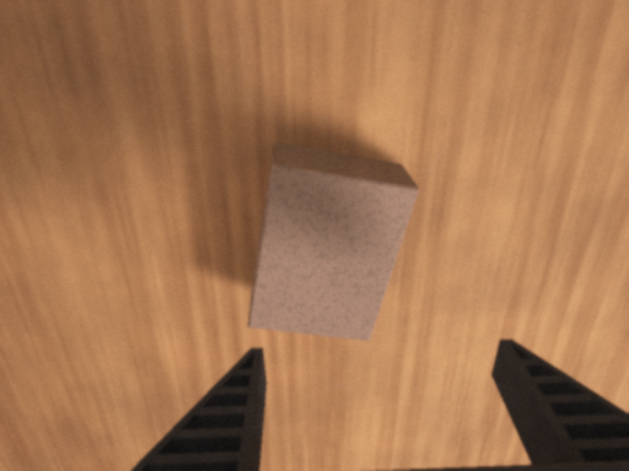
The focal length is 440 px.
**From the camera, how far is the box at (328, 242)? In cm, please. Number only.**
16.1

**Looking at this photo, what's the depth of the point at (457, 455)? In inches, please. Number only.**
10.6

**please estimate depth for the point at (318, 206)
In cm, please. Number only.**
15.4

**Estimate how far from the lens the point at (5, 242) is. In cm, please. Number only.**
18.4

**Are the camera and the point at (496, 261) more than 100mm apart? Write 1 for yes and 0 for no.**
1

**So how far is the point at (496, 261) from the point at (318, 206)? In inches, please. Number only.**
3.9

